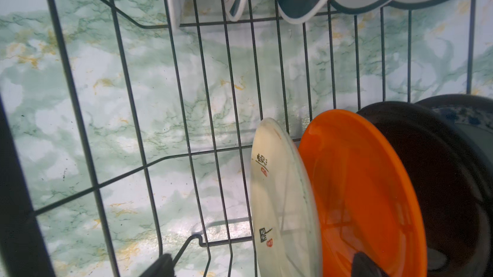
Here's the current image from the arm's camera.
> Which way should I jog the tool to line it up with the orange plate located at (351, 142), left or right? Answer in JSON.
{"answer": "right"}
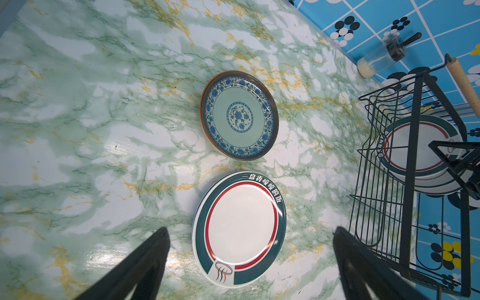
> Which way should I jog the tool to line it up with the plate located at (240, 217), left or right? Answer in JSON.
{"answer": "left"}
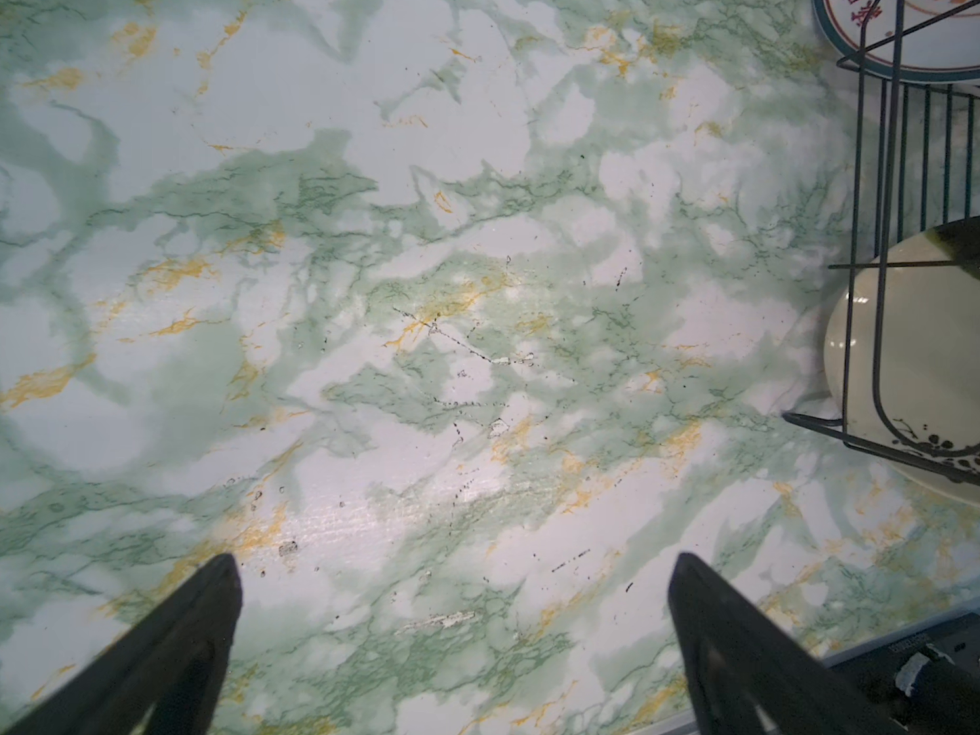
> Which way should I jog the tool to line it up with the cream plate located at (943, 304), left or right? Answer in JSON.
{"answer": "right"}
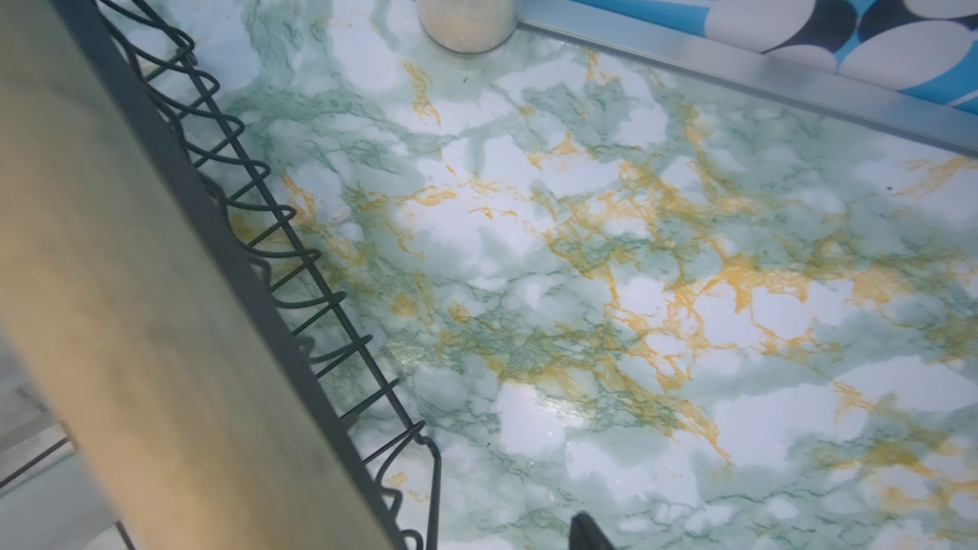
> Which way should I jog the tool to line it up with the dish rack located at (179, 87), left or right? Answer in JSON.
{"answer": "left"}
